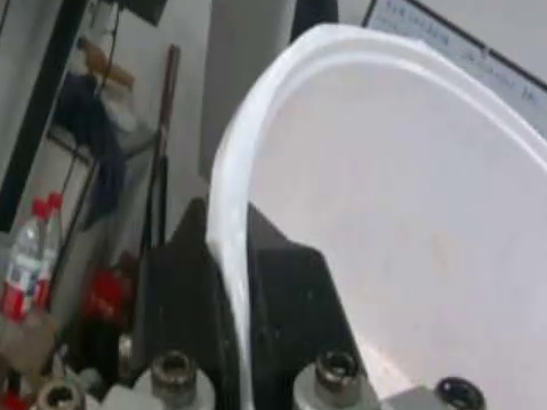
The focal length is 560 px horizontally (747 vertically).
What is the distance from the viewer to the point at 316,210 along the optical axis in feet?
0.690

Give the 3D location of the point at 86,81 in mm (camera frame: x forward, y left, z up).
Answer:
(1644, 573, 285)

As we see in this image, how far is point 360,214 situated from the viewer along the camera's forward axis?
0.219 meters

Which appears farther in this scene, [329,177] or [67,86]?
[67,86]

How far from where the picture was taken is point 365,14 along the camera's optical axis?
7.689 ft

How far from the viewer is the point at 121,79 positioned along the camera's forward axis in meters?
2.452

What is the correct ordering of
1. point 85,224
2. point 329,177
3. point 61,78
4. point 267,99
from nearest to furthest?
point 267,99
point 329,177
point 61,78
point 85,224

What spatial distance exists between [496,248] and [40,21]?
3.790 ft

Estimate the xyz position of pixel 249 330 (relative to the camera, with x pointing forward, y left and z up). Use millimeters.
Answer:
(107, 5, -18)

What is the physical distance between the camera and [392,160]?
0.217 meters

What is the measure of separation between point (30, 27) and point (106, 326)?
1.279m

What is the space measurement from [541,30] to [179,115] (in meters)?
1.476

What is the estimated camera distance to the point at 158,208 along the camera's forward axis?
244.9cm

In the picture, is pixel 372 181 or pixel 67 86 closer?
pixel 372 181

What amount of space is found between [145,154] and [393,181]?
228.7 cm

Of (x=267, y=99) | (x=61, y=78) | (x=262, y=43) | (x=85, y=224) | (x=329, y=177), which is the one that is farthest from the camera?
(x=85, y=224)

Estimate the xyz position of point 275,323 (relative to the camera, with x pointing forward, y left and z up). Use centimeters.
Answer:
(10.1, 0.0, -1.6)

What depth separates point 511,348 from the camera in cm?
23.6

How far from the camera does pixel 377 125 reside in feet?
0.686

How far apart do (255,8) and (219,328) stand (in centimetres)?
138.9

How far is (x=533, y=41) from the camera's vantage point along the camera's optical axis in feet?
7.825

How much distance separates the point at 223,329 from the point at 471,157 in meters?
0.152

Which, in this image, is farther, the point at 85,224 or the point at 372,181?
the point at 85,224
